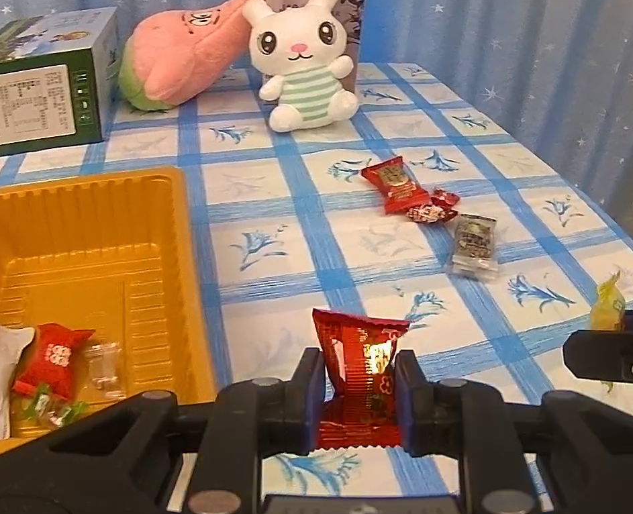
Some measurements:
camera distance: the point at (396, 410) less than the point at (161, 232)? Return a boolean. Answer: True
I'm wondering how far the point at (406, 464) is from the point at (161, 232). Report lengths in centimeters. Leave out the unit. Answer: 29.5
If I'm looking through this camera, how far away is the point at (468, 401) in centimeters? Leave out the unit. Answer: 9.3
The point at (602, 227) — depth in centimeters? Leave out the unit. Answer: 52.5
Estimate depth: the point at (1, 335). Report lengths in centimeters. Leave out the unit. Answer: 33.3
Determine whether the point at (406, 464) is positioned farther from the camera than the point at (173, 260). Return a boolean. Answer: False
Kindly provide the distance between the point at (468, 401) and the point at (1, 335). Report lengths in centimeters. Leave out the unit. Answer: 36.9
